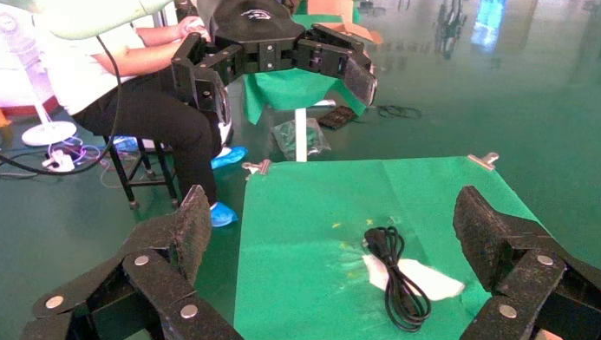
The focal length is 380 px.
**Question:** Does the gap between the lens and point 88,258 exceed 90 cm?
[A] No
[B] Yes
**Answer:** B

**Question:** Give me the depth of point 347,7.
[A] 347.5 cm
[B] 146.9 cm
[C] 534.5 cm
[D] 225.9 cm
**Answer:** A

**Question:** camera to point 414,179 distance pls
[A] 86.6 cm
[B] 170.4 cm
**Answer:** A

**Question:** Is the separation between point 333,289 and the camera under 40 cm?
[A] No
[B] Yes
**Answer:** A

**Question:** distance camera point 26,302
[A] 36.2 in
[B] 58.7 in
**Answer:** B

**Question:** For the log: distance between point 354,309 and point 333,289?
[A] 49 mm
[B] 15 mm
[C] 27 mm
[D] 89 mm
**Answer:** A

